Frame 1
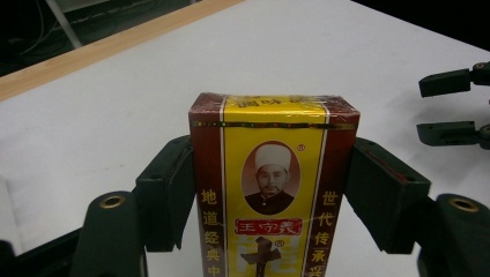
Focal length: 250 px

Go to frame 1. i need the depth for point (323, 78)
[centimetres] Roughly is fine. 31
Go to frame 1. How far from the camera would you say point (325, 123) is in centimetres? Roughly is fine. 8
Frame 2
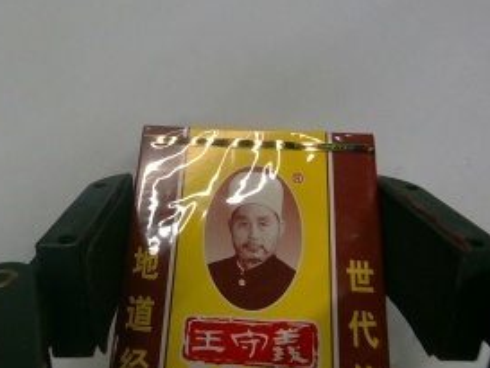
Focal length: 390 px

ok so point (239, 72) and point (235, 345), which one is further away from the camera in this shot point (239, 72)
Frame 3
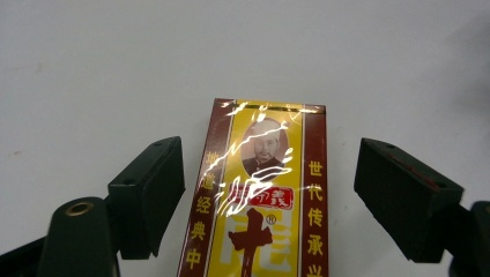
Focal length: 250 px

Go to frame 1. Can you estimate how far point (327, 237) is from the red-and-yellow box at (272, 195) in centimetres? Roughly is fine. 3
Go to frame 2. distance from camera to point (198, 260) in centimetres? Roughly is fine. 9
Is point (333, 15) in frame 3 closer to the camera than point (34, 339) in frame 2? No
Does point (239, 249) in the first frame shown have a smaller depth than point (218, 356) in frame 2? No
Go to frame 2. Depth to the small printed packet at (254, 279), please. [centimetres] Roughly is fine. 9
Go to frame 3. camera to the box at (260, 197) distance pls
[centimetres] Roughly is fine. 11
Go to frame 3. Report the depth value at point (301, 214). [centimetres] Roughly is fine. 11
